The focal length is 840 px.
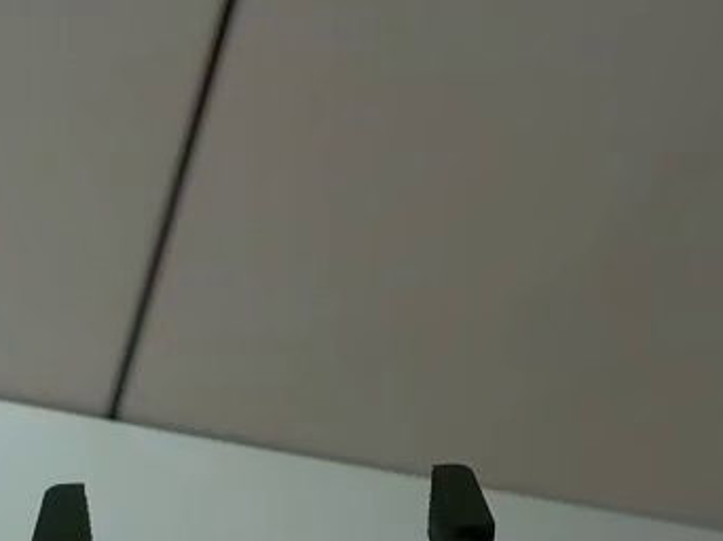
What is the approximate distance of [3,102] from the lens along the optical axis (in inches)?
9.60

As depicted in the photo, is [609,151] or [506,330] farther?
[506,330]

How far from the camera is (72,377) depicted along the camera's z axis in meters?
0.30

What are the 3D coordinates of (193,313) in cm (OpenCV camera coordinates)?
(-6.1, 1.6, 29.7)

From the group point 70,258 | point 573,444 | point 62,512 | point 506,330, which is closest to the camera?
point 62,512

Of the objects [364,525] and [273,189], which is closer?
[273,189]

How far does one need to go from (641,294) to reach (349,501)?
0.13m

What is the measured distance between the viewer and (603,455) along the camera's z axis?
35.8cm

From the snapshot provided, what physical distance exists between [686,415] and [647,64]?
6.02 inches

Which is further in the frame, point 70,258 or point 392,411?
point 392,411

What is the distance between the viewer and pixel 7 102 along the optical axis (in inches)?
9.60

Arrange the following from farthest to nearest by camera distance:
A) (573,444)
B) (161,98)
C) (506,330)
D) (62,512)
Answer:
(573,444)
(506,330)
(161,98)
(62,512)

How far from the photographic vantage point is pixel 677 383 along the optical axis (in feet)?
1.11

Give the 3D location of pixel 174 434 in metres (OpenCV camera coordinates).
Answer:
(-0.073, 0.064, 0.318)

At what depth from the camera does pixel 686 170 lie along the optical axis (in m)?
0.29

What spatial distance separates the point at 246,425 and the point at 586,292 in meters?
0.14

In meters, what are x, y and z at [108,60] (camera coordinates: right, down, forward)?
(-0.076, -0.063, 0.241)

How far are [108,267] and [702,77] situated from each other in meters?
0.20

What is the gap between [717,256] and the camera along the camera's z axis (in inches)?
12.08

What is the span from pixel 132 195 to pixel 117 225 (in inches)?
0.50

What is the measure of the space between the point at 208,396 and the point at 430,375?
3.36 inches

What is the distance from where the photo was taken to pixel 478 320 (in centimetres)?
31.2

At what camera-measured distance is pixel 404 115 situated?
10.37 inches
